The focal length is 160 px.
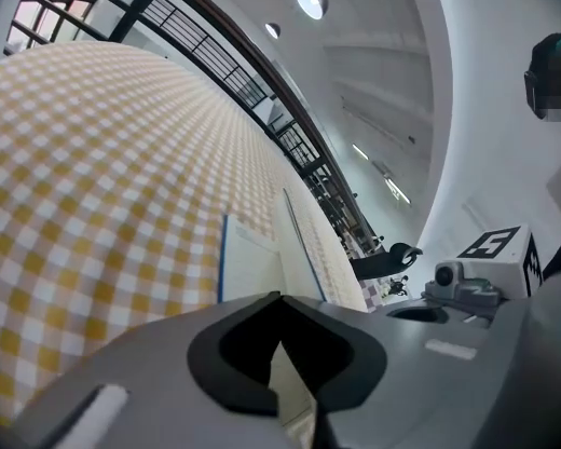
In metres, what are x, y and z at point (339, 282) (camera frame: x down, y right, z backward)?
(0.164, 0.165, -0.434)

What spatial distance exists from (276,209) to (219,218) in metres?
0.162

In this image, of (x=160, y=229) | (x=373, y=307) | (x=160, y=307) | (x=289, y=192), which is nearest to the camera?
(x=160, y=307)

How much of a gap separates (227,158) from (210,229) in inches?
6.46

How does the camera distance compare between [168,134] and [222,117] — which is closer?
[168,134]

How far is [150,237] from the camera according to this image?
105 millimetres

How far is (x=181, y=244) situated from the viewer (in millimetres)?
127

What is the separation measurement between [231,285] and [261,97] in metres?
8.038

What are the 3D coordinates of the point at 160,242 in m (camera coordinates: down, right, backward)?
(0.015, -0.094, -0.111)

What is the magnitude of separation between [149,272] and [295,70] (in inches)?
305.48

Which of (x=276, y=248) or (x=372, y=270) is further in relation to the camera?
(x=372, y=270)

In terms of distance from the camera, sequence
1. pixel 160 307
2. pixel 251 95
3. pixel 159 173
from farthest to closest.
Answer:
pixel 251 95 > pixel 159 173 > pixel 160 307

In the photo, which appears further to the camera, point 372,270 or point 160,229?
point 372,270

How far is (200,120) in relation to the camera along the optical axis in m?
0.250

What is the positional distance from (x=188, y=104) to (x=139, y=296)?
0.332m

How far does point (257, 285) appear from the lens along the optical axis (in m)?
0.178

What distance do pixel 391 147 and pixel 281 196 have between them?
21.464 ft

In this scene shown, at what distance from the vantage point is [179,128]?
19.2 cm

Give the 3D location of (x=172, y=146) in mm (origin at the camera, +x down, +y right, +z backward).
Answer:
(-95, -134, -166)

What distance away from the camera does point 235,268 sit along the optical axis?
0.541 ft

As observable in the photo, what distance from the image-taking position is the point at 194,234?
0.143m

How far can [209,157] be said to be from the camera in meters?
0.224

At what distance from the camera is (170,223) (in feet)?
0.414
